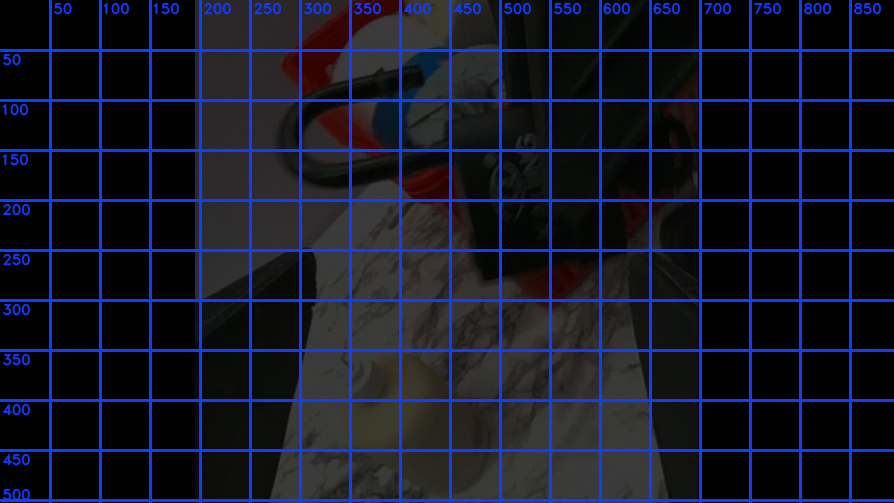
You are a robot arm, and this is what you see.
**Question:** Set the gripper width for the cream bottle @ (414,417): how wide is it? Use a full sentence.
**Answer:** Side to side, the width of the cream bottle @ (414,417) is about 76 mm.

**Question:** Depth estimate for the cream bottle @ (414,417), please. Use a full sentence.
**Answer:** Seen from the camera, the cream bottle @ (414,417) lies at a depth of 448 mm.

